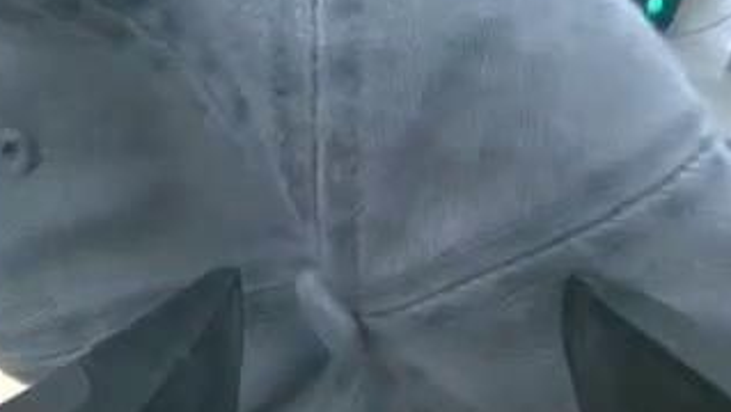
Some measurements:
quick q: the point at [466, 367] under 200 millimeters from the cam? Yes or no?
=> yes
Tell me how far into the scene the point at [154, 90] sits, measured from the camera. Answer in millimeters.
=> 108 millimeters
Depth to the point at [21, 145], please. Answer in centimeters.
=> 11.0 centimeters
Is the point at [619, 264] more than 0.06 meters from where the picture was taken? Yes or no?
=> yes
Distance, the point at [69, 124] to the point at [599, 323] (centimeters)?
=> 8.0 centimeters
